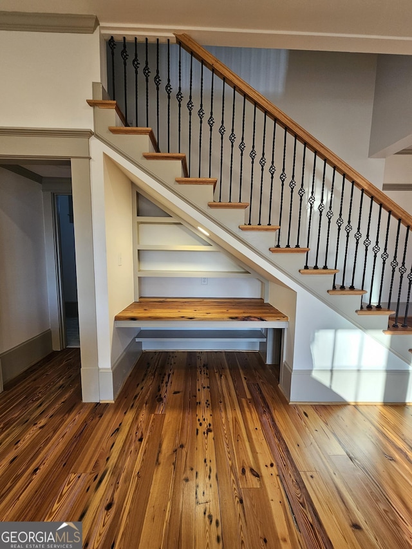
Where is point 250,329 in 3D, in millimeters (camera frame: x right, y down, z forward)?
(590, 730, 3160)

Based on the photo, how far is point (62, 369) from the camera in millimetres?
2723

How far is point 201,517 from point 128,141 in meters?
2.52

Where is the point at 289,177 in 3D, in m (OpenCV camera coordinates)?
(1.10, -1.29, 3.17)

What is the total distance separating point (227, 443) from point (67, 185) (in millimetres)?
3197

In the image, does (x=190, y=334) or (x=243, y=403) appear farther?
(x=190, y=334)

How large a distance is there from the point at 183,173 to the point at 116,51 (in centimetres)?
208

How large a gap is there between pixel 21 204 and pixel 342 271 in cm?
415

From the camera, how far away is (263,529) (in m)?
1.19

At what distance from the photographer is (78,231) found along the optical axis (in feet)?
6.56

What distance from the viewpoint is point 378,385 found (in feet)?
7.22

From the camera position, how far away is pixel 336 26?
5.98 ft

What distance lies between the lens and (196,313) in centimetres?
227

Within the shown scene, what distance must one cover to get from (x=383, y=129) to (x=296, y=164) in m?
1.07

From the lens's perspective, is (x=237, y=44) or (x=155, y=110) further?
(x=155, y=110)

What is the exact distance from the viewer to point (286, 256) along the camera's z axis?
2086 mm

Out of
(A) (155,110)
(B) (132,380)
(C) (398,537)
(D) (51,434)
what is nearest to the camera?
(C) (398,537)

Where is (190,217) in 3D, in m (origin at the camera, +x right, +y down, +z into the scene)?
(-0.14, -0.53, 2.26)

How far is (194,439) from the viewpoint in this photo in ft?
5.72

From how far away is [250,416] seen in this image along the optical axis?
2006mm

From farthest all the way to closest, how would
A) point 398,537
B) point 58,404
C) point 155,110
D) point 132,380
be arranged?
point 155,110 → point 132,380 → point 58,404 → point 398,537

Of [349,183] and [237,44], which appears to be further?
[349,183]

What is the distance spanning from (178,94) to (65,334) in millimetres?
3183
